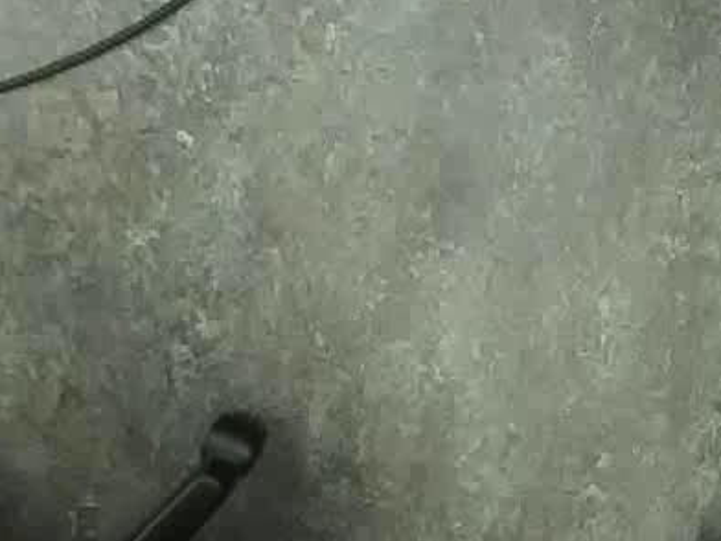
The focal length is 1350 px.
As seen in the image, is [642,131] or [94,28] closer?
[642,131]

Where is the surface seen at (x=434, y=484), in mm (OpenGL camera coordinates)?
(72, -209, -1323)

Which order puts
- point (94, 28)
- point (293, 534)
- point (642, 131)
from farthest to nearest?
point (293, 534) → point (94, 28) → point (642, 131)

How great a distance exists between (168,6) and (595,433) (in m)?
0.536

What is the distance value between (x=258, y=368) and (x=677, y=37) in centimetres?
49.9

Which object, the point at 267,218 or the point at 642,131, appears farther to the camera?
the point at 267,218

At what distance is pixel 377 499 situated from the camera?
4.393ft

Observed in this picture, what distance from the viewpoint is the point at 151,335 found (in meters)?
1.342

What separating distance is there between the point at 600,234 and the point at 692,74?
0.165 m

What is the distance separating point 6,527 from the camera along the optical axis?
142.5 cm

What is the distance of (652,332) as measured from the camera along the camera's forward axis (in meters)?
1.240

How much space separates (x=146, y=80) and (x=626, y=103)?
0.423 meters

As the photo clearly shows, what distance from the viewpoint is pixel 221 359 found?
52.56 inches

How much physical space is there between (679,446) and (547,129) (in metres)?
0.324

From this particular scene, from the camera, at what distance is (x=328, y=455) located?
133.9 centimetres

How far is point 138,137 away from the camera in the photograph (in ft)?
4.251

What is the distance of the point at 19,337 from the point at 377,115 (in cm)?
40.8

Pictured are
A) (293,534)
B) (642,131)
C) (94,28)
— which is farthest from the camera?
(293,534)

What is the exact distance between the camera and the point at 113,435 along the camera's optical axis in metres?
1.377

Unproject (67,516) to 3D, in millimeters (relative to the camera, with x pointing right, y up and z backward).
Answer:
(-284, -246, -1409)

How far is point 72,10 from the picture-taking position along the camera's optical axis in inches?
50.35

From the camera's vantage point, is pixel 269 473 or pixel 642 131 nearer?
pixel 642 131

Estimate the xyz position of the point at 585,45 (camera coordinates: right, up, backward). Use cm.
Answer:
(19.7, 19.7, -119.4)
